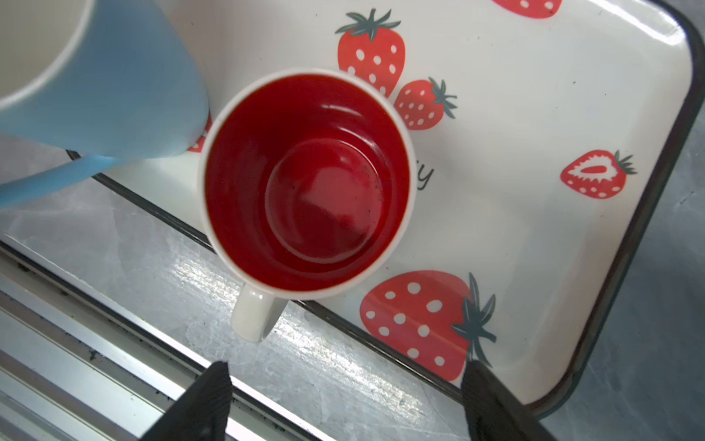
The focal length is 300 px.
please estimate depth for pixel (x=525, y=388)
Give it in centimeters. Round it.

~18 centimeters

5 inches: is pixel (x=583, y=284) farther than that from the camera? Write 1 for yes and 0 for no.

1

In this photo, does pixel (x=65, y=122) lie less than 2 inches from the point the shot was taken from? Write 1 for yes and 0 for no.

0

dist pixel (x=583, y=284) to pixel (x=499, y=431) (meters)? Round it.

~0.15 meters

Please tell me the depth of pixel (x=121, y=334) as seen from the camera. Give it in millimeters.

~199 millimeters

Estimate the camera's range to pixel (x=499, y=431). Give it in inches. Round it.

~3 inches

